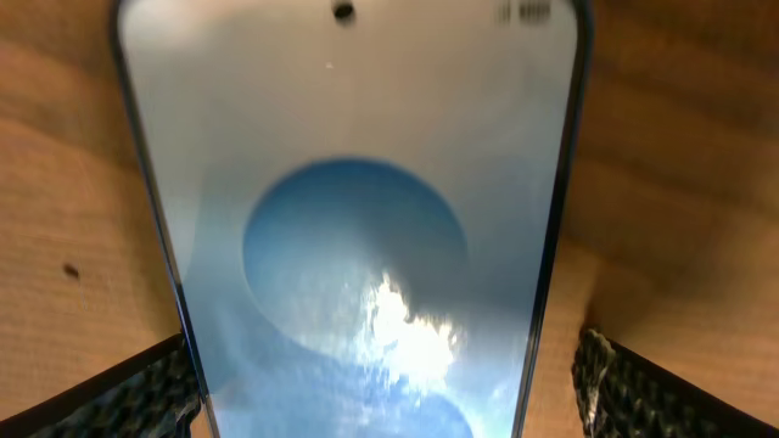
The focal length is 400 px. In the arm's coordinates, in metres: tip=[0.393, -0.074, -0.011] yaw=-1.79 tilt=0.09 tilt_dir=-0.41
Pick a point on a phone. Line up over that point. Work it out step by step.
Phone: at (356, 123)
Spot straight below the gripper: (389, 359)
Gap right in the image ~ -0.006 m
Gap up in the image ~ 0.057 m
Image right, in the arm's axes = (cos(yaw), sin(yaw)) = (cos(-1.79), sin(-1.79)) = (-0.217, -0.976)
Image up, in the arm's axes = (-sin(yaw), cos(yaw)) = (0.976, -0.217)
Move = gap right * image right + gap up * image up = -0.006 * (-0.217, -0.976) + 0.057 * (0.976, -0.217) = (0.057, -0.007) m
New position = tip + move = (0.393, -0.074) + (0.057, -0.007) = (0.450, -0.081) m
Distance to move = sqrt(0.057**2 + (-0.007)**2) = 0.057 m
Already lined up (within 0.02 m)? 0.057 >= 0.02, so no
